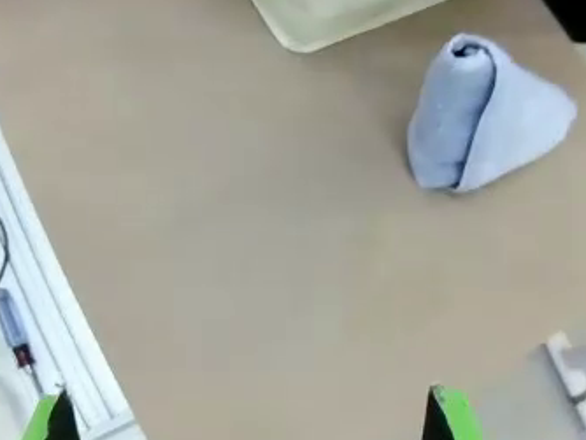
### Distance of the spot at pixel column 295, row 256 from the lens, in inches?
Depth: 22.5 inches.

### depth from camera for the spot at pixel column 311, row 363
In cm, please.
It's about 55.0 centimetres away.

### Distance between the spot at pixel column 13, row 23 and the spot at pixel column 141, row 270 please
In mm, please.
roughly 299 millimetres

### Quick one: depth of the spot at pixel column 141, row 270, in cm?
That's 55.2 centimetres.

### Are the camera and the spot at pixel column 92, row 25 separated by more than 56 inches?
no

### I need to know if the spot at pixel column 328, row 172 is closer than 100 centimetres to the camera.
yes

